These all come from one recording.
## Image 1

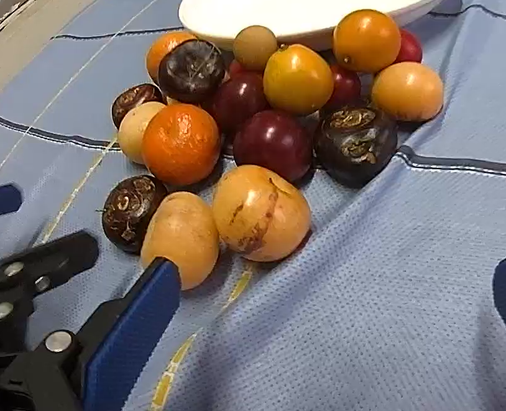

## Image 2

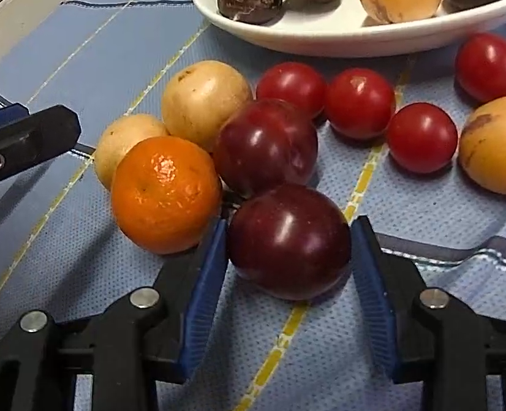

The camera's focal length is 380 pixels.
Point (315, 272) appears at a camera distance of 11.0 cm.
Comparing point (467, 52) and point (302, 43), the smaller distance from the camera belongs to point (467, 52).
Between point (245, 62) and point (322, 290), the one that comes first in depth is point (322, 290).
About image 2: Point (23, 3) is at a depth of 100.7 cm.
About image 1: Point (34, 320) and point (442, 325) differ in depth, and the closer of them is point (442, 325).
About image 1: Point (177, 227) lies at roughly 15.8 cm from the camera.
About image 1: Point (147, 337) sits 9.8 cm from the camera.
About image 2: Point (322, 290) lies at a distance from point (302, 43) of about 10.9 cm.
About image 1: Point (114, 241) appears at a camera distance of 20.5 cm.
